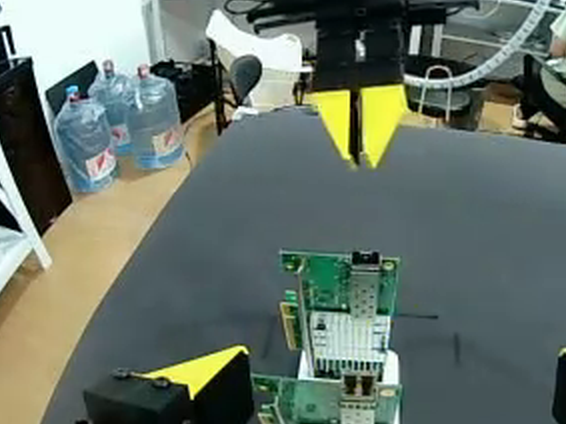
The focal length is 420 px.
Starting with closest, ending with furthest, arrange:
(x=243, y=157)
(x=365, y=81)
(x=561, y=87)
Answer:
(x=365, y=81), (x=243, y=157), (x=561, y=87)

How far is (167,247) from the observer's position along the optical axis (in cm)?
45.9

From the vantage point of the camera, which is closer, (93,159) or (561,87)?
(561,87)

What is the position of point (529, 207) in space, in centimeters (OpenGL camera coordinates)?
(30.3, 0.5, -45.9)

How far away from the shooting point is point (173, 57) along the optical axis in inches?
114.36

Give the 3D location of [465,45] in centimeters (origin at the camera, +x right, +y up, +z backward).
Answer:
(109.2, 106.2, -230.7)

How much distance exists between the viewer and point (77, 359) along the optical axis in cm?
35.0

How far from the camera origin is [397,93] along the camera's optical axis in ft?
0.63

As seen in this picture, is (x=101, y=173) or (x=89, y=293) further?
(x=101, y=173)

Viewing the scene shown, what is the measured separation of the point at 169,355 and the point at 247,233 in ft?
0.55

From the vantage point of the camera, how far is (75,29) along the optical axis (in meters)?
2.01

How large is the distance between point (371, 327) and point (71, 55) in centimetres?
239.8

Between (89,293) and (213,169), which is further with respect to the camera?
(89,293)

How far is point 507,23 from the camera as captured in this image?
215.4 centimetres

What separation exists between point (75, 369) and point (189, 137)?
81.94 inches

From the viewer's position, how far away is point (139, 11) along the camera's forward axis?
2460 mm

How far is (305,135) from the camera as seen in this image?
2.075 feet

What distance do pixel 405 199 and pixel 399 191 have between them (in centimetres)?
1.7

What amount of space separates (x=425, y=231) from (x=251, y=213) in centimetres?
20.1

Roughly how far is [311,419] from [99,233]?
1715 millimetres

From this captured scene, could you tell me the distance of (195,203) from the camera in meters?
0.52

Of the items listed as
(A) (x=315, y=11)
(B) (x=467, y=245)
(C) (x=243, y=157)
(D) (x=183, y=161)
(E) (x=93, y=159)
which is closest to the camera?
(A) (x=315, y=11)

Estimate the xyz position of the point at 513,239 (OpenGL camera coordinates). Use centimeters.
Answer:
(25.5, -3.2, -42.0)
